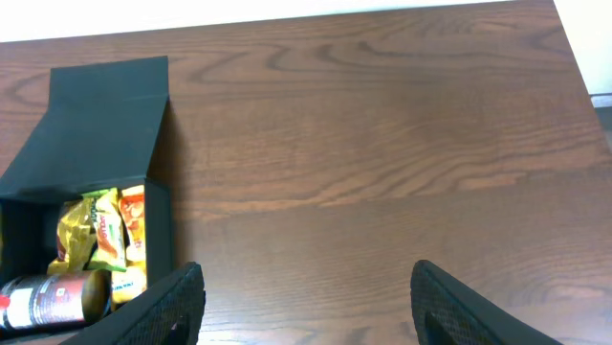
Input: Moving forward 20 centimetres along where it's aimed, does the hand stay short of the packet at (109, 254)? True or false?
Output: true
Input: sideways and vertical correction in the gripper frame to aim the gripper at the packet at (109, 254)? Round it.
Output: It's 27 centimetres left and 21 centimetres down.
